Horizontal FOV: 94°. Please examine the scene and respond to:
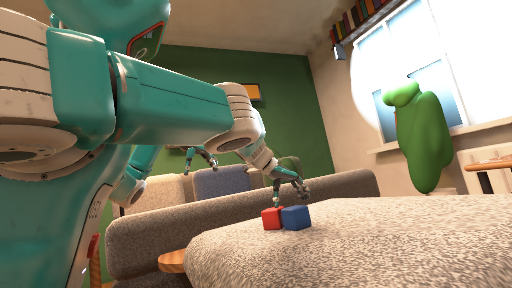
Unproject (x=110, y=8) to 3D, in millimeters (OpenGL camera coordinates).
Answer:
(-172, 160, -281)

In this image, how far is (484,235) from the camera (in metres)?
0.32

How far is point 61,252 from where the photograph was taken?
20.9 cm

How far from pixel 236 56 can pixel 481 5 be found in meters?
2.76

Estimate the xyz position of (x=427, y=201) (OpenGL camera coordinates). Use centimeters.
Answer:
(42.4, -14.2, -58.9)

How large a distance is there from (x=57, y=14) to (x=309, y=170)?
3.64m

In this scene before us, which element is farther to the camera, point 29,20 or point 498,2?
point 498,2

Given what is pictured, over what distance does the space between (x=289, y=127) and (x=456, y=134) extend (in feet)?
6.70

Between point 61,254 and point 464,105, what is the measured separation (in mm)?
3036

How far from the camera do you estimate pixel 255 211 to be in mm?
1473

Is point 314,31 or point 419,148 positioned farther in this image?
point 314,31

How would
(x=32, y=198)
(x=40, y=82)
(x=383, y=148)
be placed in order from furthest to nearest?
(x=383, y=148), (x=32, y=198), (x=40, y=82)

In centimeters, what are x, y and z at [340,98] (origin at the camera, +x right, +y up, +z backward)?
(130.4, 70.2, -367.3)

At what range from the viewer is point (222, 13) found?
9.366ft

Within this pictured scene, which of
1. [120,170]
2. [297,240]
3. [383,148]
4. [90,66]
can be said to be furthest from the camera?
[383,148]

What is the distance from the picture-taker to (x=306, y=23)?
10.972ft

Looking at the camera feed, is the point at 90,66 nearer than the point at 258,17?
Yes

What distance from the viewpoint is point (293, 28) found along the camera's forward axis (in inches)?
133.94

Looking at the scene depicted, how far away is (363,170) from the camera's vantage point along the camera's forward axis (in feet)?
6.48

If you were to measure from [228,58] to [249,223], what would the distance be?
10.595 ft

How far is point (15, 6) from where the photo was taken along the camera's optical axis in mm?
2265

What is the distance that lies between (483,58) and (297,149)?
7.455ft

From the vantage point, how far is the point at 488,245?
29.1cm
